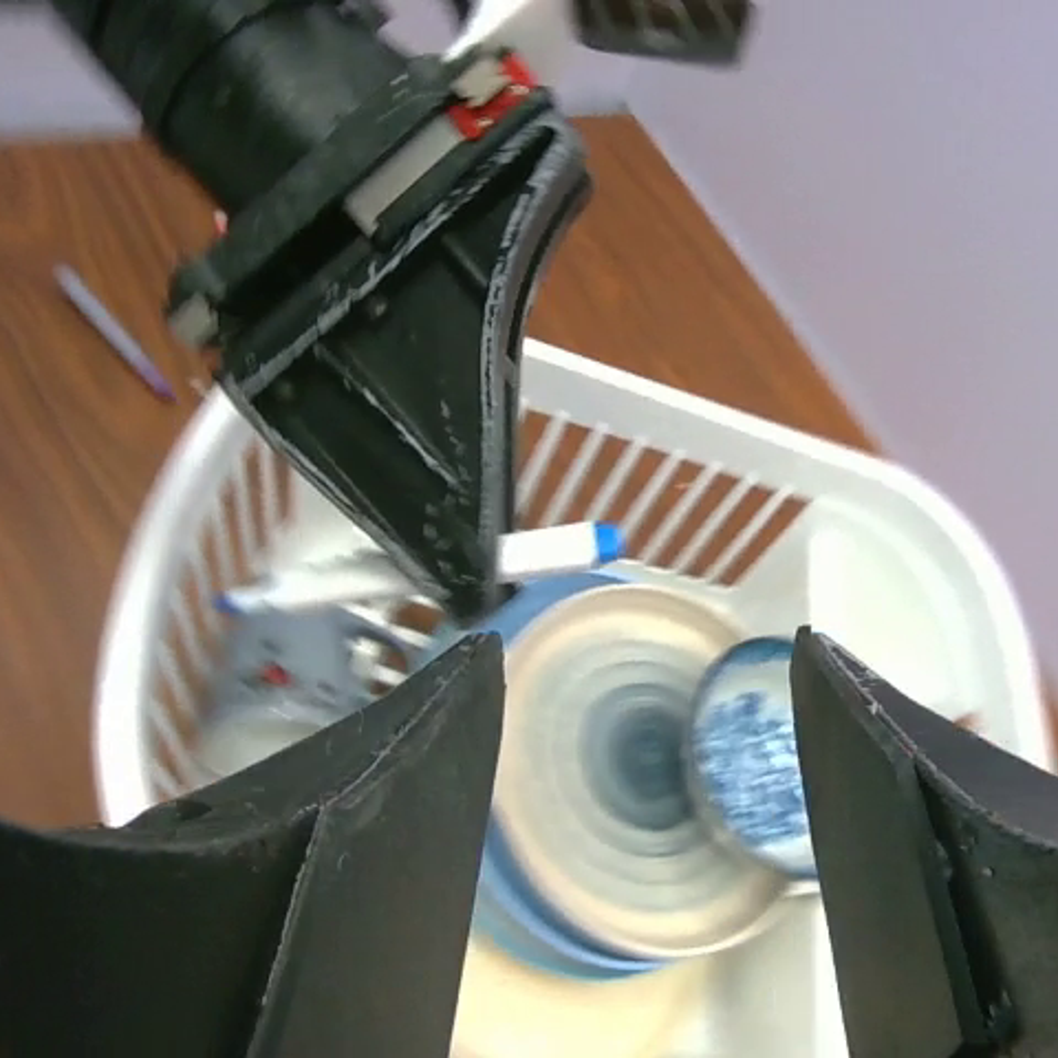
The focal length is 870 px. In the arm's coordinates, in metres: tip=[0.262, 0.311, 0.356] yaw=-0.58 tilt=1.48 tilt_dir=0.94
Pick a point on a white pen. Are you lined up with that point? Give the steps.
White pen: at (362, 574)
Spot straight below the gripper: (326, 948)
Error right in the image ≈ -0.041 m, ignoring height (the point only appears right of the landing spot because of the viewpoint)
Error up in the image ≈ 0.053 m
Image right, in the arm's axes = (cos(yaw), sin(yaw)) = (cos(-0.58), sin(-0.58)) = (0.836, -0.548)
Image up, in the arm's axes = (-sin(yaw), cos(yaw)) = (0.548, 0.836)
Move = error right × image right + error up × image up = -0.041 × (0.836, -0.548) + 0.053 × (0.548, 0.836) = (-0.005, 0.067) m
Target = tip + move = (0.262, 0.311) + (-0.005, 0.067) = (0.257, 0.378) m
Distance to move = √((-0.005)² + 0.067²) = 0.067 m
Lined up (within 0.02 m)? 0.067 ≥ 0.02, so no
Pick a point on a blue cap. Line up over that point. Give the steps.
Blue cap: at (607, 534)
Spot straight below the gripper: (326, 948)
Error right in the image ≈ 0.017 m
Error up in the image ≈ 0.066 m
Image right, in the arm's axes = (cos(yaw), sin(yaw)) = (cos(-0.58), sin(-0.58)) = (0.836, -0.548)
Image up, in the arm's axes = (-sin(yaw), cos(yaw)) = (0.548, 0.836)
Move = error right × image right + error up × image up = 0.017 × (0.836, -0.548) + 0.066 × (0.548, 0.836) = (0.050, 0.046) m
Target = tip + move = (0.262, 0.311) + (0.050, 0.046) = (0.312, 0.357) m
Distance to move = √(0.050² + 0.046²) = 0.068 m
Lined up before the move (within 0.02 m)? 0.068 ≥ 0.02, so no
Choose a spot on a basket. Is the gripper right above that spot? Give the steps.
Basket: at (691, 461)
Spot straight below the gripper: (326, 948)
Error right in the image ≈ 0.136 m
Error up in the image ≈ 0.254 m
Image right, in the arm's axes = (cos(yaw), sin(yaw)) = (cos(-0.58), sin(-0.58)) = (0.836, -0.548)
Image up, in the arm's axes = (-sin(yaw), cos(yaw)) = (0.548, 0.836)
Move = error right × image right + error up × image up = 0.136 × (0.836, -0.548) + 0.254 × (0.548, 0.836) = (0.253, 0.138) m
Target = tip + move = (0.262, 0.311) + (0.253, 0.138) = (0.515, 0.449) m
Distance to move = √(0.253² + 0.138²) = 0.288 m
Lined up (within 0.02 m)? 0.288 ≥ 0.02, so no
